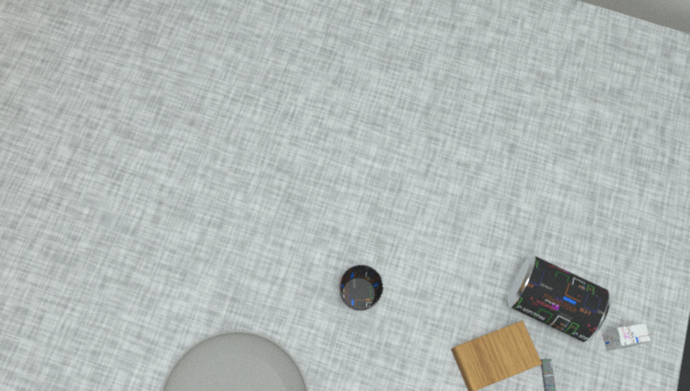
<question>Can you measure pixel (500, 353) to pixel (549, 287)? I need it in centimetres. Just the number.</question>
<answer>10.5</answer>
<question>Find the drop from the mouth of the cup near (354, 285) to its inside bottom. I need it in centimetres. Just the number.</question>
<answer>4.6</answer>
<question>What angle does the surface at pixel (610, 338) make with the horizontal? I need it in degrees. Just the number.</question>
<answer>90</answer>
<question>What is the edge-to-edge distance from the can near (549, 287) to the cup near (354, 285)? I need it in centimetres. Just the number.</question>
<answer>16.4</answer>
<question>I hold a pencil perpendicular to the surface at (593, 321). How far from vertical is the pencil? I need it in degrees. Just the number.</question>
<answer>29</answer>
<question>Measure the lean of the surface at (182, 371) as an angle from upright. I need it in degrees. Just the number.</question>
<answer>60</answer>
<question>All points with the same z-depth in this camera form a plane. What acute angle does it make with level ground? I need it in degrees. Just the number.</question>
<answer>19</answer>
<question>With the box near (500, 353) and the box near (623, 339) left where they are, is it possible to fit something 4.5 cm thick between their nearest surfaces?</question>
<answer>yes</answer>
